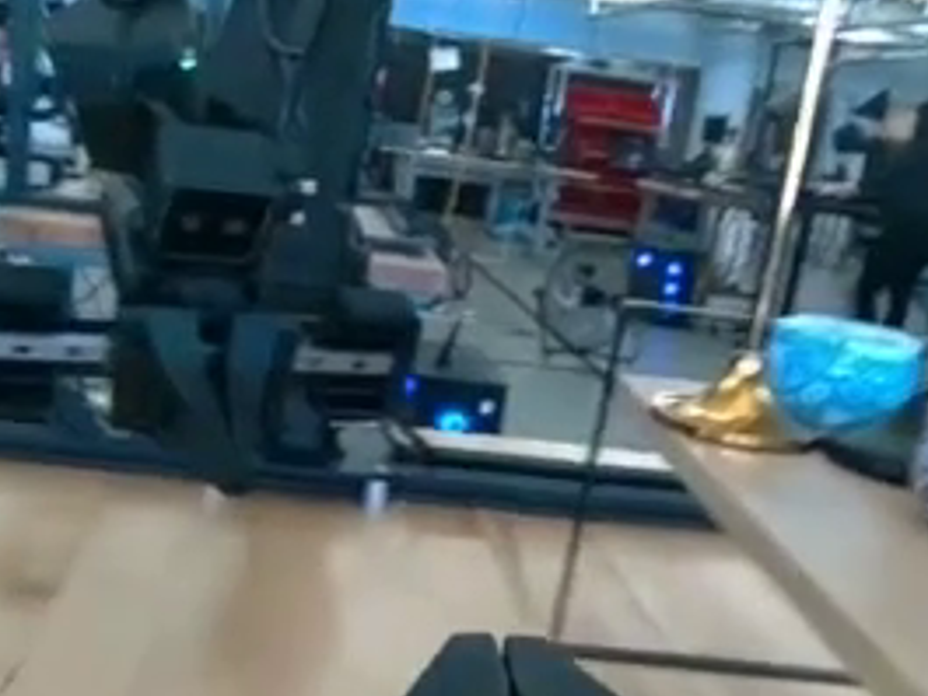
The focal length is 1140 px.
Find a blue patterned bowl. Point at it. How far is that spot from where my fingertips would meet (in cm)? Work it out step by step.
Where the fingertips would meet: at (511, 689), depth: about 10.9 cm
Blue patterned bowl: at (845, 361), depth: about 45.8 cm
Ahead = object depth - fingertip depth = 45.8 - 10.9 = 34.9 cm
Right of the fingertips: about 16.8 cm
Down from the fingertips: about -7.2 cm
Distance = sqrt(ahead^2 + right^2 + down^2) = sqrt(34.9^2 + 16.8^2 + (-7.2)^2) = 39.4 cm
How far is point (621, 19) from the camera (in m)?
4.281
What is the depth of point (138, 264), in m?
0.471
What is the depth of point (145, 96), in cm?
47.3
